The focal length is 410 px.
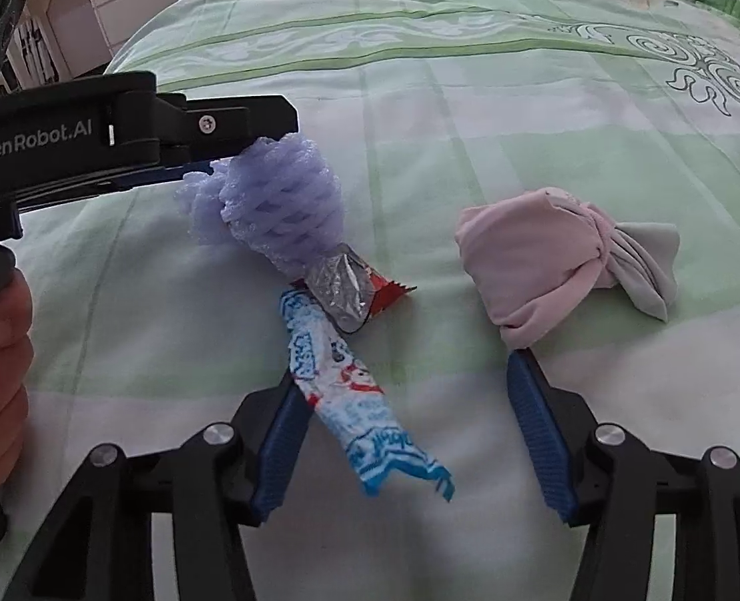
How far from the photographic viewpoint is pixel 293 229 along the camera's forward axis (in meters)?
0.13

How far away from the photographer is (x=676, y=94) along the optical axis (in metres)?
0.20

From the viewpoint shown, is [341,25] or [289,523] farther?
[341,25]

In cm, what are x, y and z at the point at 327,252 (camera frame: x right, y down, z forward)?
(-1.4, -1.6, 13.9)

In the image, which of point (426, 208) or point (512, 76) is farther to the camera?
point (512, 76)

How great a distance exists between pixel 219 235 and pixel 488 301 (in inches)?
4.04

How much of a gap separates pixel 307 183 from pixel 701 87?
31.3 cm

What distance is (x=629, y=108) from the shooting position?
0.637ft

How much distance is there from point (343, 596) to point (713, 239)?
200 millimetres

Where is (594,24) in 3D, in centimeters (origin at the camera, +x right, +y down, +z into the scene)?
(20.6, -25.5, 27.6)

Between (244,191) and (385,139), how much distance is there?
0.321 feet

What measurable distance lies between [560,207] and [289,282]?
95 millimetres

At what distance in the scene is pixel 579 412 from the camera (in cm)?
8.5

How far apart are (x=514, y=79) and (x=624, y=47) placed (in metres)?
0.14

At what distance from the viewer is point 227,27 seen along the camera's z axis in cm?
30.9

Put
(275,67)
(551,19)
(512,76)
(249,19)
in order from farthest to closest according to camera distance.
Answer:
(249,19) → (551,19) → (275,67) → (512,76)

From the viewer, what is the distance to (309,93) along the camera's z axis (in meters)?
0.23

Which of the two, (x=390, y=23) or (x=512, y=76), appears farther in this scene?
(x=390, y=23)

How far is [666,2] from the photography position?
33.9cm

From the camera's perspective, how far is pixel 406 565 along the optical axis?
3.74 inches

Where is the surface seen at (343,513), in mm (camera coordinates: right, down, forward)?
(-9, 61, 105)

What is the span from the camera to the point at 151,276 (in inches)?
6.22

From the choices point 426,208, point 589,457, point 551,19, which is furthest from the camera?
point 551,19
